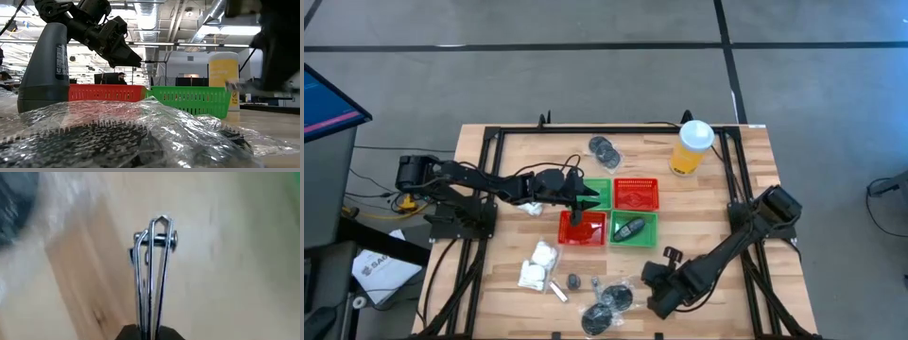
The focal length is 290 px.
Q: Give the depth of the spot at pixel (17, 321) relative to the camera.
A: 13.6 centimetres.
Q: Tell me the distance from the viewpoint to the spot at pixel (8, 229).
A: 13.9 centimetres.
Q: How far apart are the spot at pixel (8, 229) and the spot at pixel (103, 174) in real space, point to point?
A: 5.6 centimetres.
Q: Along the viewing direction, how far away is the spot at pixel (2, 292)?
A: 13.6 centimetres.
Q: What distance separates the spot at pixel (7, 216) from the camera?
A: 13.9 centimetres.
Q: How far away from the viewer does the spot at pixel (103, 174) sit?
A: 15.3 centimetres.
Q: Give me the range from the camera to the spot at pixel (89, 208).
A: 14.9 centimetres.
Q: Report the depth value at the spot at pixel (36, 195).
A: 14.4 centimetres.
